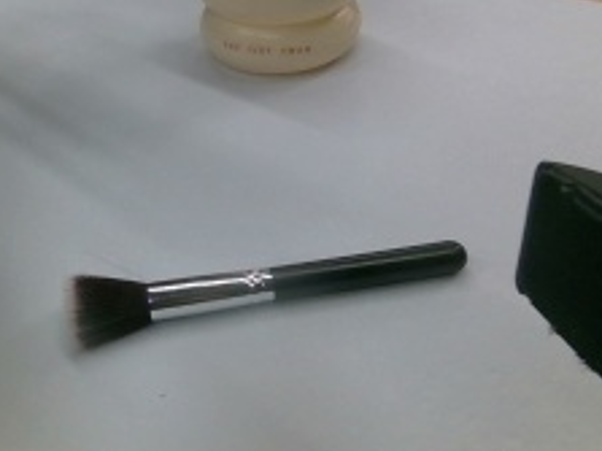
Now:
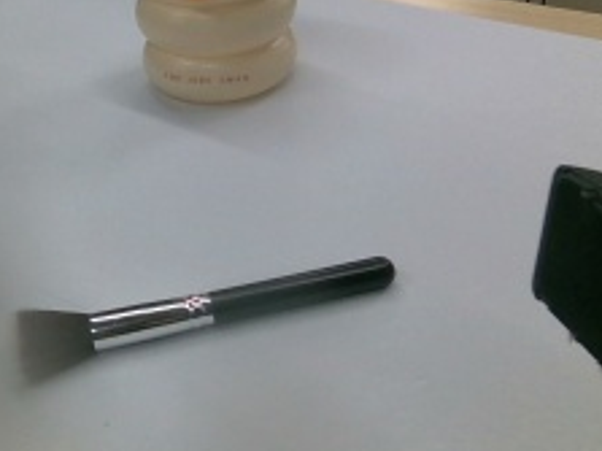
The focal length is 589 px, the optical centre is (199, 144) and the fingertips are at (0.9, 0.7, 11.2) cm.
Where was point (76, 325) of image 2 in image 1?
[134, 294]
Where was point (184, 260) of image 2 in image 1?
[239, 235]
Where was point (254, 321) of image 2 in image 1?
[315, 300]
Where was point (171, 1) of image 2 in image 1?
out of view
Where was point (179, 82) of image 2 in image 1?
[238, 52]
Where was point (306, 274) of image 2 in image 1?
[372, 254]
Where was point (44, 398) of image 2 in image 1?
[97, 365]
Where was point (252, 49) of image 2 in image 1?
[315, 20]
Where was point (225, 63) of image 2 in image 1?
[286, 33]
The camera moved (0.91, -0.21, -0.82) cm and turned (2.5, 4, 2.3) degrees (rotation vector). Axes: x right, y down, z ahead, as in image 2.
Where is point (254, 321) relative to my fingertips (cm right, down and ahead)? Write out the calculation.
Match in image 1: (315, 300)
Lens distortion: small
With the camera's turn undone = (315, 300) rotated by (-2.5, -4, -2.3) degrees = (281, 322)
Shift in x = 281 − 254 = 27 px
Pixels from centre = 281 − 199 = 82 px
Depth = (focal length × move right − pixels from centre × move ahead) ÷ shift = (589 × 0.91 − 82 × (-0.82)) ÷ 27 = (535.99 − (-67.24)) ÷ 27 = 603.23 ÷ 27 = 22.3 cm
Right of the camera = (x − centre x) × depth ÷ focal length = (254 − 199) × 22.3 ÷ 589 = 2.1 cm
Down from the camera = (y − centre y) × depth ÷ focal length = (321 − 144) × 22.3 ÷ 589 = 6.7 cm
From the fingertips = (right, down, depth) − fingertips = (2.1, 6.7, 22.3) − (0.9, 0.7, 11.2) = (1.2, 6.0, 11.1) cm
Between the fingers? no
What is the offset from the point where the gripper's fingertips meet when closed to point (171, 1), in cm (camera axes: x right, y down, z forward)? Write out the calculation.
Match in image 1: out of view, so can't triangulate
Estimated depth ≈ 33.8 cm
Right of the camera = (x − centre x) × depth ÷ focal length = (171 − 199) × 33.8 ÷ 589 = -1.6 cm
Down from the camera = (y − centre y) × depth ÷ focal length = (1 − 144) × 33.8 ÷ 589 = -8.2 cm
From the fingertips = (right, down, depth) − fingertips = (-1.6, -8.2, 33.8) − (0.9, 0.7, 11.2) = (-2.5, -8.9, 22.6) cm
Between the fingers? no
